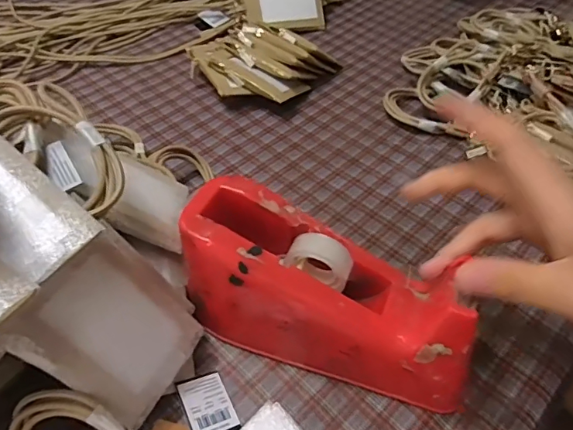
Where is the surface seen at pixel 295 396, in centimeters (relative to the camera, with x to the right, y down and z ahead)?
(0.6, 12.4, 32.3)

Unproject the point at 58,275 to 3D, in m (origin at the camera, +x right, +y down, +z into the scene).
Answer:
(-0.126, 0.034, 0.261)

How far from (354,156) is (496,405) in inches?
10.52

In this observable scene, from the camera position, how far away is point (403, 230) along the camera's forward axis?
1.391 feet

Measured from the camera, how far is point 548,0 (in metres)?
0.71

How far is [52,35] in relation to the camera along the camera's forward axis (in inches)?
25.20

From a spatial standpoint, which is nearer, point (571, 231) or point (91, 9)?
point (571, 231)

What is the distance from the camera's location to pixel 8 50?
61.0 cm

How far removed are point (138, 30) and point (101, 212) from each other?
1.619 ft

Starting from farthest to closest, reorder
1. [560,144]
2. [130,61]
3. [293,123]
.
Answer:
[130,61] → [293,123] → [560,144]

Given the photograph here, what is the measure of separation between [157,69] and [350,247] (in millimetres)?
414

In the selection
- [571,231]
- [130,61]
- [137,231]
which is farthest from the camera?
[130,61]

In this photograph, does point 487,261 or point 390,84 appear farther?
point 390,84

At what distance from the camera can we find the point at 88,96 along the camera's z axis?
0.57 m

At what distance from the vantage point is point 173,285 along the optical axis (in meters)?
0.34

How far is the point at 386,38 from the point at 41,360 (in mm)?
585

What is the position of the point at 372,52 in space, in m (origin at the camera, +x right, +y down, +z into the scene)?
(0.116, -0.219, 0.634)

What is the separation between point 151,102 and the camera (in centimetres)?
56.3

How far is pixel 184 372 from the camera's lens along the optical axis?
0.33 m

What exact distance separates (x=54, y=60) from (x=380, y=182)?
0.45 m

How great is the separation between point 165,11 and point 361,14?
29.1 centimetres

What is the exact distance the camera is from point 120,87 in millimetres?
581
